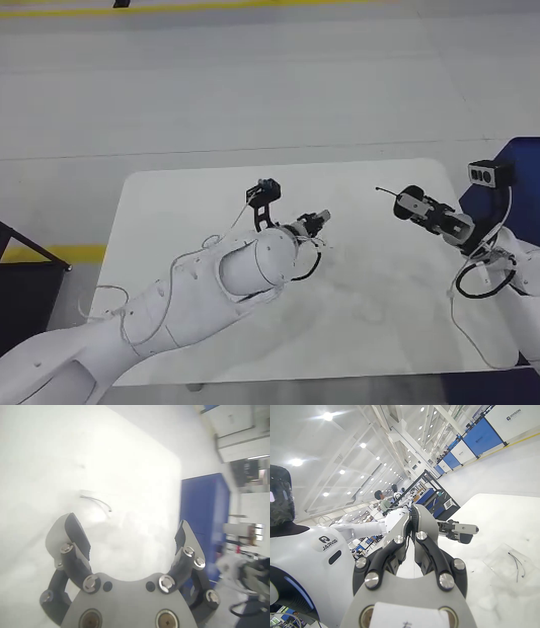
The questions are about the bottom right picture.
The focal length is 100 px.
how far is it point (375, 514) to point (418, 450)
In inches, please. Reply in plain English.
Measured in 3D, the distance from point (375, 514) to point (418, 450) is 155.9 in.

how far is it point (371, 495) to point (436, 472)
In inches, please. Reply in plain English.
Measured in 3D, the distance from point (371, 495) to point (436, 472) is 167.6 in.

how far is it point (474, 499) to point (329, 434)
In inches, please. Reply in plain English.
Measured in 3D, the distance from point (474, 499) to point (329, 434) is 155.6 in.

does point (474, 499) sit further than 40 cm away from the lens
Yes

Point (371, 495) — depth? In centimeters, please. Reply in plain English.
The distance between the lens and point (371, 495) is 656.4 cm.

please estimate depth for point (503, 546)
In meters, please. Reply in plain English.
From where the picture was taken, point (503, 546) is about 0.336 m away.

